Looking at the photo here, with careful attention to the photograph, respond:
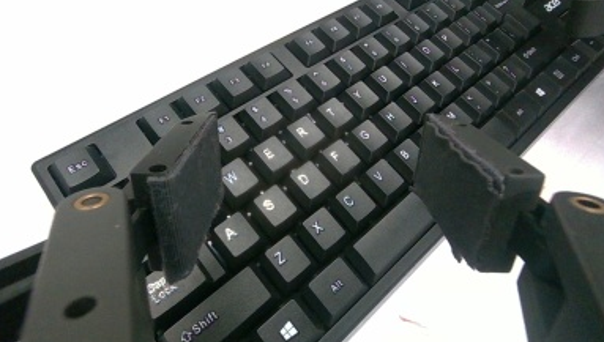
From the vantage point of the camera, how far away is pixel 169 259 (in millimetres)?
77

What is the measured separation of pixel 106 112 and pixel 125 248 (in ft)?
0.429

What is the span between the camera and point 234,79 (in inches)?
6.30

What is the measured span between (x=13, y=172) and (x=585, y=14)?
27.2cm

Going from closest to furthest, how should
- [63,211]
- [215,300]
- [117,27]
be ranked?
1. [63,211]
2. [215,300]
3. [117,27]

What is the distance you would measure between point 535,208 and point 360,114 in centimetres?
10.6

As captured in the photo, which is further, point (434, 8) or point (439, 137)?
point (434, 8)

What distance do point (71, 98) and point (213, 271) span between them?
11.8cm

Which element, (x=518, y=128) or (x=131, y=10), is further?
(x=131, y=10)

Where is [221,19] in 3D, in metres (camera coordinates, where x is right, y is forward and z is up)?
(-0.050, 0.208, 0.093)

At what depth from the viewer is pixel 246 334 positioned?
0.390 feet

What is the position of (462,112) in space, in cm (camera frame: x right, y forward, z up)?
(8.2, 17.6, 3.0)

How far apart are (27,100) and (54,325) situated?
6.41 inches

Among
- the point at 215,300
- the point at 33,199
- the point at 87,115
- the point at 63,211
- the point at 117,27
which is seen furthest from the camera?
the point at 117,27

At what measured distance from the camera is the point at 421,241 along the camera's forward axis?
146 millimetres

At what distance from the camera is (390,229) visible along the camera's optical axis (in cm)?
14.3

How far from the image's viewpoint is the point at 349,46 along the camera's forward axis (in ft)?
0.609

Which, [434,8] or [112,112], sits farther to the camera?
[434,8]

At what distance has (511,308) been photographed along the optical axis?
15.3 centimetres

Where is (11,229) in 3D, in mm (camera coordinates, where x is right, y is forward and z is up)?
(-118, 135, -24)

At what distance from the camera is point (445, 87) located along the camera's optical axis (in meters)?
0.181

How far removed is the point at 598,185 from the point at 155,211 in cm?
23.3

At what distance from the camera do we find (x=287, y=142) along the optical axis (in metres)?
0.154
